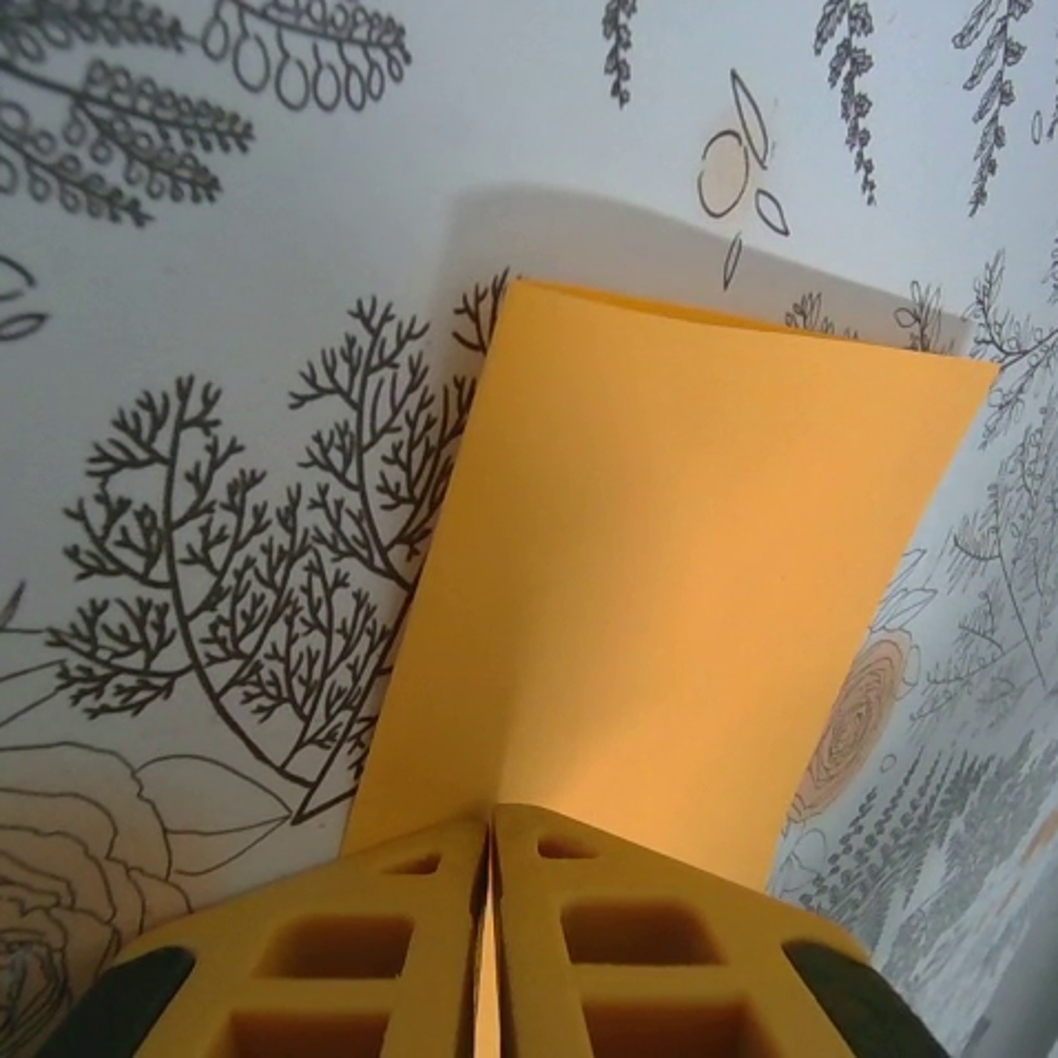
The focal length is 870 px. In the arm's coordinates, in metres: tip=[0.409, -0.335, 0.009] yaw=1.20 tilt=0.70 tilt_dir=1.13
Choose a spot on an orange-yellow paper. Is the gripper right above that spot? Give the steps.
Orange-yellow paper: pixel (689, 494)
Going straight down, the gripper lands at: (480, 847)
Error right in the image ~ 0.028 m
Error up in the image ~ 0.035 m
Image right, in the arm's axes = (cos(yaw), sin(yaw)) = (cos(1.20), sin(1.20)) = (0.362, 0.932)
Image up, in the arm's axes = (-sin(yaw), cos(yaw)) = (-0.932, 0.362)
Move = error right * image right + error up * image up = 0.028 * (0.362, 0.932) + 0.035 * (-0.932, 0.362) = (-0.022, 0.039) m
New position = tip + move = (0.409, -0.335) + (-0.022, 0.039) = (0.387, -0.296) m
Distance to move = sqrt((-0.022)**2 + 0.039**2) = 0.045 m
Lined up (within 0.02 m)? 0.045 >= 0.02, so no
